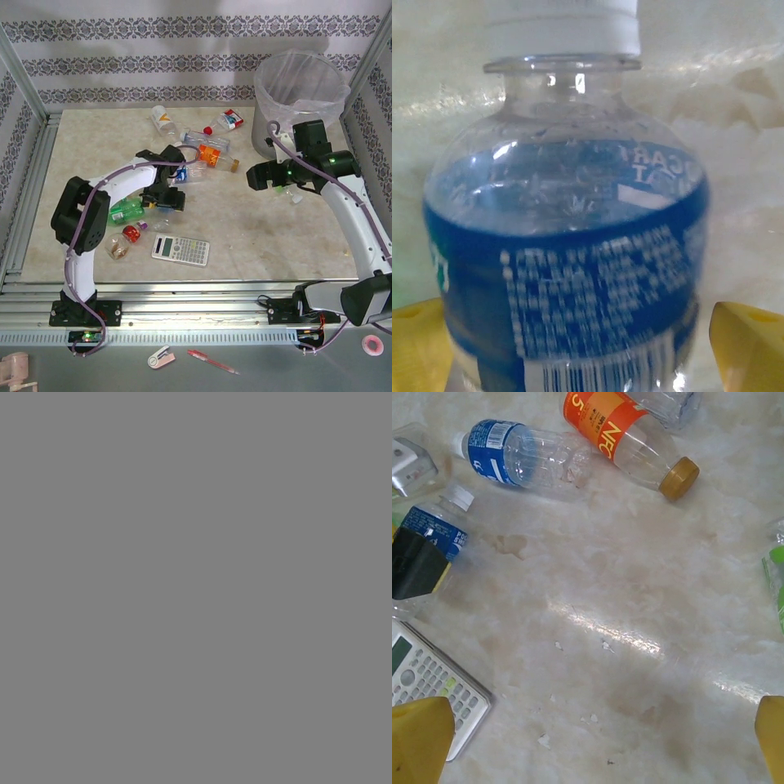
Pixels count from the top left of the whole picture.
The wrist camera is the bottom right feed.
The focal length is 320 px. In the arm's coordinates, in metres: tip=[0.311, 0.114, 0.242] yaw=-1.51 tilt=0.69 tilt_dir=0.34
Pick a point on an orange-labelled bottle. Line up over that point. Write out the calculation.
Orange-labelled bottle: at (611, 429)
Going straight down, the gripper lands at: (655, 674)
Offset right in the image: about -0.028 m
Offset up in the image: about 0.229 m
Image right, in the arm's axes = (cos(yaw), sin(yaw)) = (cos(-1.51), sin(-1.51)) = (0.061, -0.998)
Image up, in the arm's axes = (-sin(yaw), cos(yaw)) = (0.998, 0.061)
Move = offset right * image right + offset up * image up = -0.028 * (0.061, -0.998) + 0.229 * (0.998, 0.061) = (0.227, 0.042) m
Target = tip + move = (0.311, 0.114) + (0.227, 0.042) = (0.538, 0.156) m
Length of the move = sqrt(0.227^2 + 0.042^2) = 0.231 m
Lined up before the move (within 0.02 m)? 0.231 >= 0.02, so no
